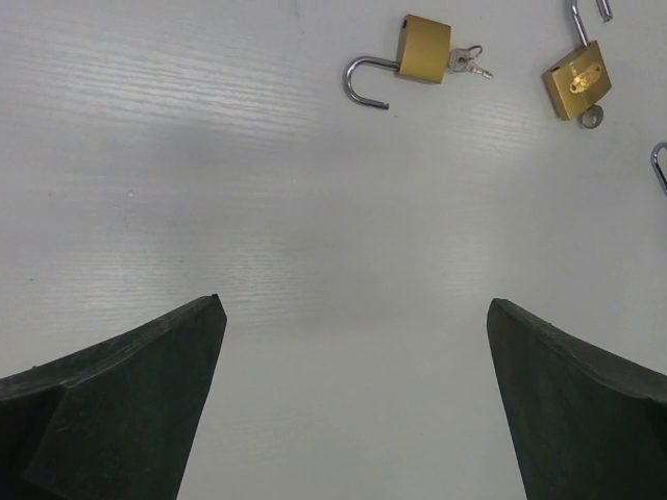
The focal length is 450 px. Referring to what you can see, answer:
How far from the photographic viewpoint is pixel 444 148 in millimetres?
319

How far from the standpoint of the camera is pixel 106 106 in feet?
0.841

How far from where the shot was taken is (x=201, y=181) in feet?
0.917

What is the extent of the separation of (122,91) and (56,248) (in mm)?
96

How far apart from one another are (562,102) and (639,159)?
0.114m

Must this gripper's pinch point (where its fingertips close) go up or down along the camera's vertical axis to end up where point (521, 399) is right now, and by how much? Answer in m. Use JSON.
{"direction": "down", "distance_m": 0.020}

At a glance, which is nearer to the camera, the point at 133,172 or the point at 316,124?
the point at 133,172

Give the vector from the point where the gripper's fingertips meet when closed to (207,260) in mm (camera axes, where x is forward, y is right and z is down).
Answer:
(143, -86, -11)

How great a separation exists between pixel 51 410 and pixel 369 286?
0.265m

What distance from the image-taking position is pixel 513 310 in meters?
0.124

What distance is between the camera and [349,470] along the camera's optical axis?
1.203 ft

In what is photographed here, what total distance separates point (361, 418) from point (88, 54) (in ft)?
0.987

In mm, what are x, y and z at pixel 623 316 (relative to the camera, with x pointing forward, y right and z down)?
(417, 284, 65)

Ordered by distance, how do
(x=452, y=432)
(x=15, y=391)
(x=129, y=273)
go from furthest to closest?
(x=452, y=432) > (x=129, y=273) > (x=15, y=391)

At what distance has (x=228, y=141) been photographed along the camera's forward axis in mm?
278

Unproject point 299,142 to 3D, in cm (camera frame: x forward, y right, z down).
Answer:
(29.0, -2.1, -6.8)

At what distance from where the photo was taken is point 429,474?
1.292ft

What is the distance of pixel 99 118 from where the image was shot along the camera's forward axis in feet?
0.843

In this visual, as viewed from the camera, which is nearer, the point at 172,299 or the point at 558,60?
the point at 172,299

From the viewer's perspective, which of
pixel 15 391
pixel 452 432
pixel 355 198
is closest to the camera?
pixel 15 391

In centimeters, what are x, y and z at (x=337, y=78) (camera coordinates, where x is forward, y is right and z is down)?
(28.6, 0.3, -10.8)

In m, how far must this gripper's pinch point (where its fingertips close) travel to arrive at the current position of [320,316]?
0.178

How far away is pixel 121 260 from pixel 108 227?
2.1 centimetres

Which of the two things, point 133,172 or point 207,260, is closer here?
point 133,172

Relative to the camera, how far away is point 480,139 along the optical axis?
32.5 cm

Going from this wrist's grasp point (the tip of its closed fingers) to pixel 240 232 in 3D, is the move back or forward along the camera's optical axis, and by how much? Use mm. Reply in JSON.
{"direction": "forward", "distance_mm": 145}

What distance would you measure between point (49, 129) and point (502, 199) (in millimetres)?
298
